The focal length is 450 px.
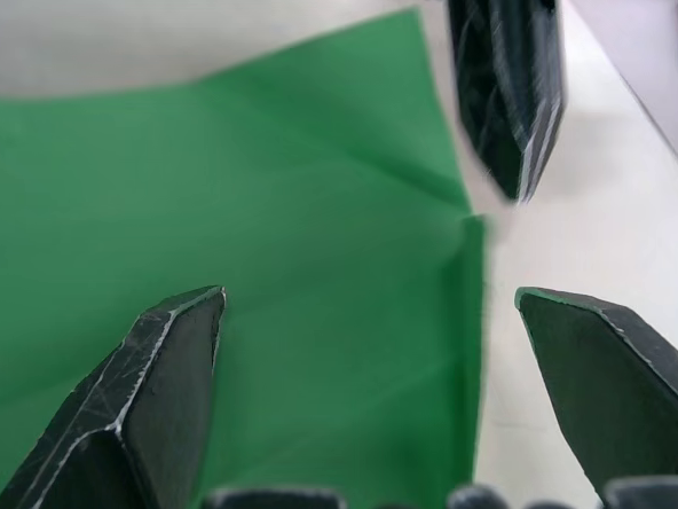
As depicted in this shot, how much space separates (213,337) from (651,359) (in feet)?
0.249

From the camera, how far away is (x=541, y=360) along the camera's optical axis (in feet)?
0.312

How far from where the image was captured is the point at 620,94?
0.842ft

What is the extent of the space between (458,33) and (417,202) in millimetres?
51

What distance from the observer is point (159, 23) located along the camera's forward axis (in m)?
0.144

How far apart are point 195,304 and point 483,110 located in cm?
9.2

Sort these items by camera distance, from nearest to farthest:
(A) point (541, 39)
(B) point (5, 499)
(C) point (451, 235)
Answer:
(B) point (5, 499) → (A) point (541, 39) → (C) point (451, 235)

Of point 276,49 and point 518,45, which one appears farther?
point 276,49

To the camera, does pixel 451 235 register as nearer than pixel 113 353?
No

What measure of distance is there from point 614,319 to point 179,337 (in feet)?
0.234

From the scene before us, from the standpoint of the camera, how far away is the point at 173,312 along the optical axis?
0.251 ft

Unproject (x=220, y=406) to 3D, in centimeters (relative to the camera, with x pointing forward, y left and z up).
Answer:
(9.2, 2.4, -3.1)

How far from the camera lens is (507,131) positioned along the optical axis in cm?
11.9

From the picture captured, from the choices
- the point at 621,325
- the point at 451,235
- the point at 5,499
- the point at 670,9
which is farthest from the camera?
the point at 670,9

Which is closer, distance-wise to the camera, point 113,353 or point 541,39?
point 113,353

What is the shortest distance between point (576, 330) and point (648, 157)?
214 millimetres

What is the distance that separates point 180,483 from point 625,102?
0.295m

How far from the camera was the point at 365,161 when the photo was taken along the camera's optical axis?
0.478 ft

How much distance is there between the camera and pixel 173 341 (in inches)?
2.84

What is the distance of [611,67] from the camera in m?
0.268

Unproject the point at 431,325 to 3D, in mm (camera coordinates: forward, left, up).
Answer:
(123, -25, -19)

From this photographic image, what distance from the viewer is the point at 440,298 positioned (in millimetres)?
129

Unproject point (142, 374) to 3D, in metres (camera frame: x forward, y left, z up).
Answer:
(0.064, 0.028, -0.017)
